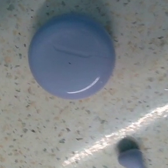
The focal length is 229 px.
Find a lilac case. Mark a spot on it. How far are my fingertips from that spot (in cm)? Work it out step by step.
Where the fingertips would meet: pixel (92, 136), depth ≈ 9.3 cm
Lilac case: pixel (71, 55), depth ≈ 12.2 cm
Forward = object depth - fingertip depth = 12.2 - 9.3 = 2.9 cm
Right of the fingertips ≈ -1.1 cm
Down from the fingertips ≈ -3.2 cm
Total distance = √(forward² + right² + down²) = √(2.9² + (-1.1)² + (-3.2)²) = 4.5 cm
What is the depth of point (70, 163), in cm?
16.1
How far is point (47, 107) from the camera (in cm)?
15.2
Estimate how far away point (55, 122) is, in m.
0.15
